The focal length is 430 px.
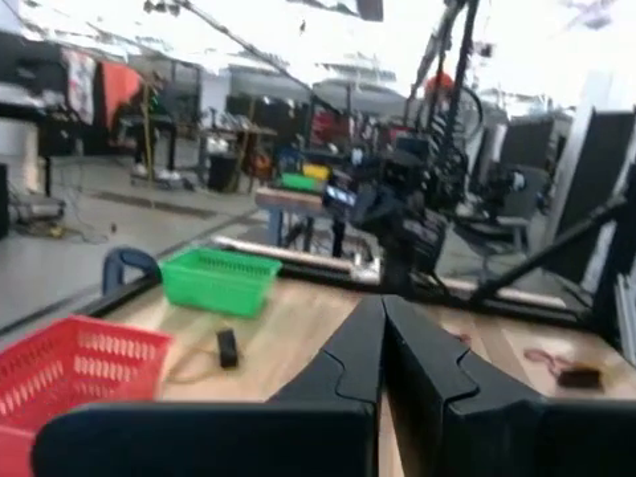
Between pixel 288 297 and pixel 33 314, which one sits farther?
pixel 33 314

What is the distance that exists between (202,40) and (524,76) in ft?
9.935

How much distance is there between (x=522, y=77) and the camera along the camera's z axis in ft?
11.722

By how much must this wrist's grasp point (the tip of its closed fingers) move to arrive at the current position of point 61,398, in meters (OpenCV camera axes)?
(-0.245, 0.123, 0.286)

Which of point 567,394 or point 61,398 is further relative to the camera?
point 567,394

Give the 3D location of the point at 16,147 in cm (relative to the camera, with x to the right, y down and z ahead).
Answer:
(-281.4, -84.9, 418.4)

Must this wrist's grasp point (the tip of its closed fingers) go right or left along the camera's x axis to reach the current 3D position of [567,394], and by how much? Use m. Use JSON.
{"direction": "right", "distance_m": 0.290}

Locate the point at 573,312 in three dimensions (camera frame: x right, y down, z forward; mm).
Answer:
(462, 133, 743)

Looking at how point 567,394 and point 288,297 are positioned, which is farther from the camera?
point 288,297

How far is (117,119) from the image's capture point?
4.766 m

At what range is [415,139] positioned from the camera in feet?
2.070

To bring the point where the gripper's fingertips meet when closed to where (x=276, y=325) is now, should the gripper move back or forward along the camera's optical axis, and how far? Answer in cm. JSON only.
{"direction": "forward", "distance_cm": 48.6}

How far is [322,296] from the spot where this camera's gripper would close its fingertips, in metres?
0.620

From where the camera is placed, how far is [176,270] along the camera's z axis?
59.7 cm

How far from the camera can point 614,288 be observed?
68.7cm

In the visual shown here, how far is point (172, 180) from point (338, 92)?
2.501 m

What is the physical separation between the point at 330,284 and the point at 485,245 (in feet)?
7.382

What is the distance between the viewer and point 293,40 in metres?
3.954

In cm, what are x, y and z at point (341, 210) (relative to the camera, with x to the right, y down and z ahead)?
(3.5, -4.1, 62.6)

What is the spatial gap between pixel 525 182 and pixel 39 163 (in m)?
4.287

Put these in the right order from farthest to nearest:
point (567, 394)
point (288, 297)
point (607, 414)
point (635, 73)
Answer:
point (635, 73) > point (288, 297) > point (567, 394) > point (607, 414)

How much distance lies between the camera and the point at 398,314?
91 millimetres

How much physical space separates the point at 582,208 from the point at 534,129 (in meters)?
0.906

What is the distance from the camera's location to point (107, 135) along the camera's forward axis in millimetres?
4755

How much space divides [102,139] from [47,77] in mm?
838

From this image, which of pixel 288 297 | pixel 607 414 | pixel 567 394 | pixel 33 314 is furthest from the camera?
pixel 33 314

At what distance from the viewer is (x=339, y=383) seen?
0.062 m
